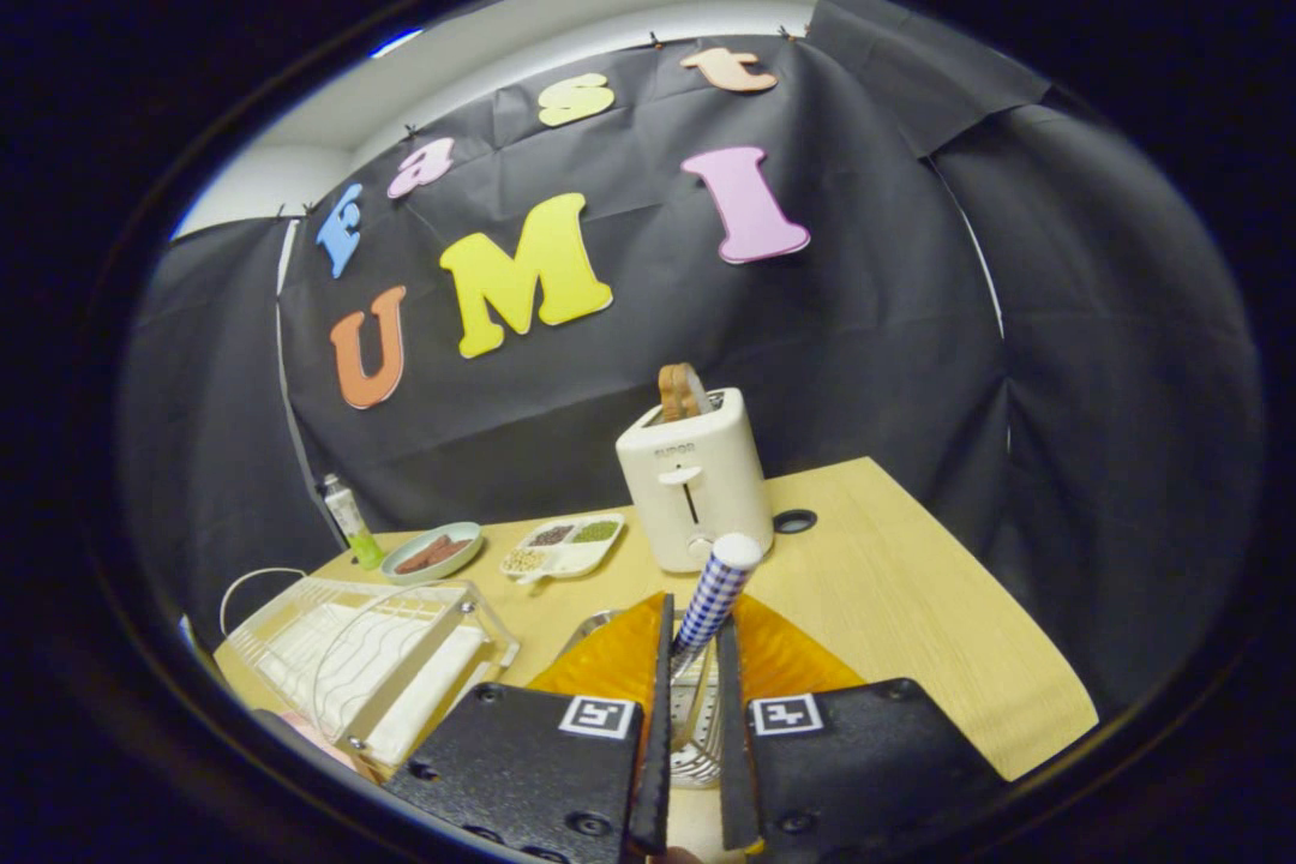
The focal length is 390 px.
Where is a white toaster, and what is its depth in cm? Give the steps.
Pixel: (689, 457)
Edge pixels: (632, 500), (760, 465)
Apparent size = sqrt((760 - 632)^2 + (500 - 465)^2) = 133 px
Actual size ≈ 12.4 cm
Depth = focal length * actual size / apparent size = 390 * 12.4 / 133 = 36.4 cm
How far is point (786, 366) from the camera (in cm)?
62.3
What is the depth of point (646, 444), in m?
0.339
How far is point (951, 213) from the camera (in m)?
0.494
